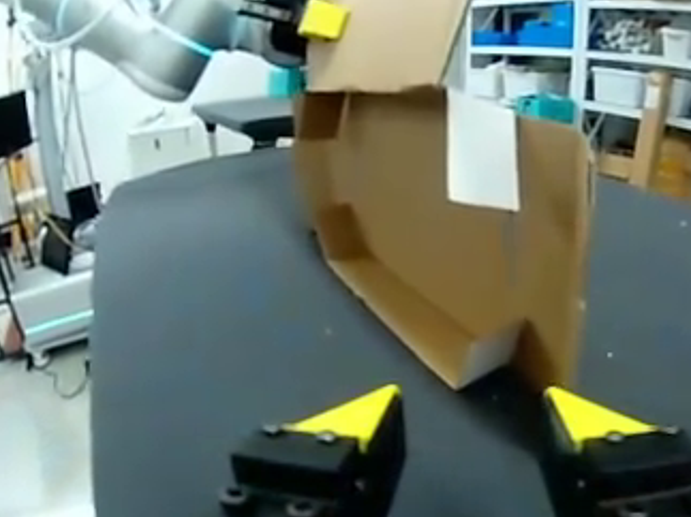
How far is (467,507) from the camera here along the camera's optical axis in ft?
0.529

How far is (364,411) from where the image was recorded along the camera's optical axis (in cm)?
10.2

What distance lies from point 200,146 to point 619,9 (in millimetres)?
2814

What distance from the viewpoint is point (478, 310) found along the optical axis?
0.840ft

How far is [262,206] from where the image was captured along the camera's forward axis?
1.797ft

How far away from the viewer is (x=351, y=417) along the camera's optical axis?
0.098 meters

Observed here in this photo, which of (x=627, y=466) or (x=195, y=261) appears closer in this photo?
(x=627, y=466)

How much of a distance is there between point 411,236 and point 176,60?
395mm

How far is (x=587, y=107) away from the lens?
253.3 cm

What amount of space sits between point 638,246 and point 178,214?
1.732 ft

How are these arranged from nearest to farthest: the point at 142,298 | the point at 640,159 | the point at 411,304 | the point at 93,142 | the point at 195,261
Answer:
the point at 411,304
the point at 142,298
the point at 195,261
the point at 640,159
the point at 93,142

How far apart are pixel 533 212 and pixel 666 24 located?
289.5cm

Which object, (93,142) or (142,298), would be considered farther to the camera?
(93,142)

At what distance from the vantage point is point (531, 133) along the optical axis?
0.167m

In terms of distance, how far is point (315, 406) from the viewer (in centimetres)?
22.9

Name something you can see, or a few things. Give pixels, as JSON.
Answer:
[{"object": "box", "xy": [437, 208]}]

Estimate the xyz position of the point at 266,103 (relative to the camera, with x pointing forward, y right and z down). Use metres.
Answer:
(1.919, -0.382, -0.676)

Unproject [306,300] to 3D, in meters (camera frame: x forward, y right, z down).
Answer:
(0.334, -0.029, 0.031)
